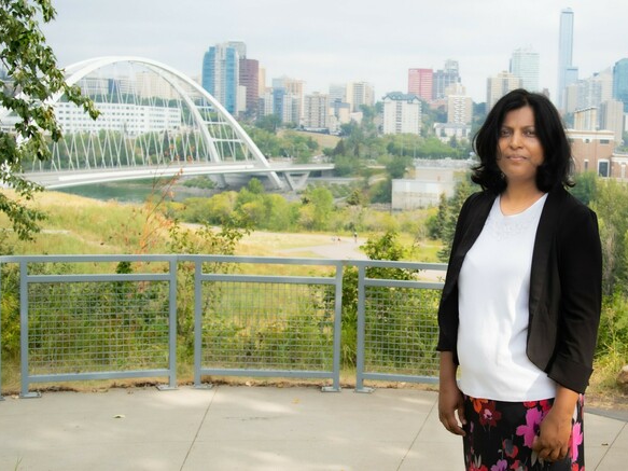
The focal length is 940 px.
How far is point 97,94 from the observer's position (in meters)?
37.4

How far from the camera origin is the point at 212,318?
621 centimetres

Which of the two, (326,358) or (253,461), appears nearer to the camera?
(253,461)

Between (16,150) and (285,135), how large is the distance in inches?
1883

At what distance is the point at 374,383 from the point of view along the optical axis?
6259 millimetres

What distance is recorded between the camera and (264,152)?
51.0 metres

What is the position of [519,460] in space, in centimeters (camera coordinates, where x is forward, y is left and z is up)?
(222, -49, -54)

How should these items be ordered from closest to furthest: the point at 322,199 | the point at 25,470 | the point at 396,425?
the point at 25,470
the point at 396,425
the point at 322,199

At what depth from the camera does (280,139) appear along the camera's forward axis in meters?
52.9

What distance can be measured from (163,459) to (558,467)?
2745 mm

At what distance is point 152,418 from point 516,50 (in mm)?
64931

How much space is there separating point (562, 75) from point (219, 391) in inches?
2438

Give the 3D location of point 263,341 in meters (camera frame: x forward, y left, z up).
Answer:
(6.11, 0.33, -0.69)

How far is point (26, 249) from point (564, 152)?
25.8 meters

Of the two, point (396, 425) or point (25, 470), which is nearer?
point (25, 470)

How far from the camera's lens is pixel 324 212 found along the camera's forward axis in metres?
43.1

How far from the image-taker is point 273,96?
57.9 metres

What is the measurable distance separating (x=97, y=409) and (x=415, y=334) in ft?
6.63

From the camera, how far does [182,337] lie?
6.98 metres

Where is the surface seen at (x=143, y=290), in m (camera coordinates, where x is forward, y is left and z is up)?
(6.19, 1.12, -0.36)

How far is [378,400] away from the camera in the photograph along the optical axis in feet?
19.1

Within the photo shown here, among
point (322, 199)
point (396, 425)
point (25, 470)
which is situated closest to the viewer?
point (25, 470)
